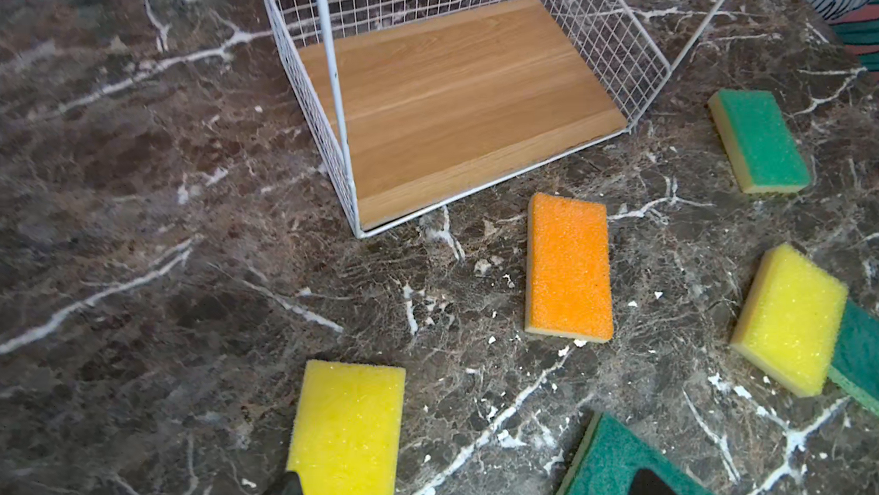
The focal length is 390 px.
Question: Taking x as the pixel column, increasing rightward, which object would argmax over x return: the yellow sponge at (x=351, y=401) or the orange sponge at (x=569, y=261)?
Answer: the orange sponge

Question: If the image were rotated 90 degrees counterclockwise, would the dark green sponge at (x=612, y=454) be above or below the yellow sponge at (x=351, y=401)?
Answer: above

